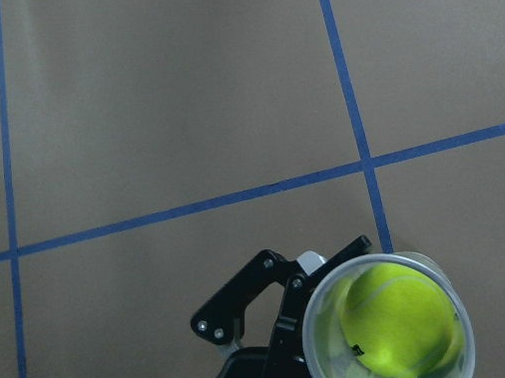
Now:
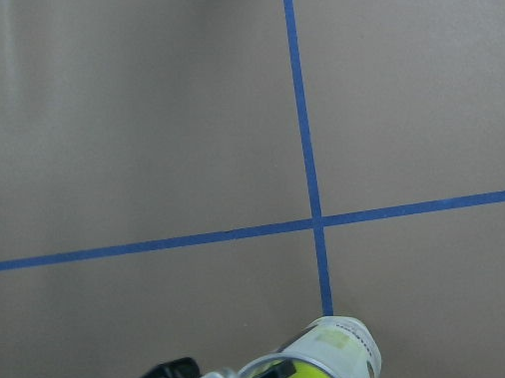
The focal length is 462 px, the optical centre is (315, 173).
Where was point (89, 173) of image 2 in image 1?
[126, 141]
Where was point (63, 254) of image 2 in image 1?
[108, 226]
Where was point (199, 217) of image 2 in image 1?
[243, 173]
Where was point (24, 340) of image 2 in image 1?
[77, 316]
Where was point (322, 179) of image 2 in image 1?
[368, 118]
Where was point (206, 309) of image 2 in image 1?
hidden
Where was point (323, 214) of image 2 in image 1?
[373, 155]
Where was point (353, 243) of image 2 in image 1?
[408, 181]
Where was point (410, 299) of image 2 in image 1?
[475, 231]
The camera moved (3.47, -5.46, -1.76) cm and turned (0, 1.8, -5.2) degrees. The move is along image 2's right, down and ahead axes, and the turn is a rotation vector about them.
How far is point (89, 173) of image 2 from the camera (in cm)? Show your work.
In image 1: (126, 141)
Lens distortion: small
Corrected for the turn = (126, 141) rotated by (0, -1.8, 5.2) degrees = (113, 123)
Parallax in y = 123 − 173 = -50 px
Pixels from centre = 123 − 173 = -50 px
Depth = (focal length × move down − pixels from centre × move ahead) / parallax = (462 × (-5.46) − (-50) × (-1.76)) / (-50) = (-2522.52 − 88) / (-50) = -2610.52 / (-50) = 52.2 cm
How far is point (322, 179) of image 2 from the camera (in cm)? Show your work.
In image 1: (368, 118)
Lens distortion: small
Corrected for the turn = (368, 118) rotated by (0, -1.8, 5.2) degrees = (358, 123)
Parallax in y = 123 − 179 = -56 px
Pixels from centre = 123 − 173 = -50 px
Depth = (focal length × move down − pixels from centre × move ahead) / parallax = (462 × (-5.46) − (-50) × (-1.76)) / (-56) = (-2522.52 − 88) / (-56) = -2610.52 / (-56) = 46.6 cm
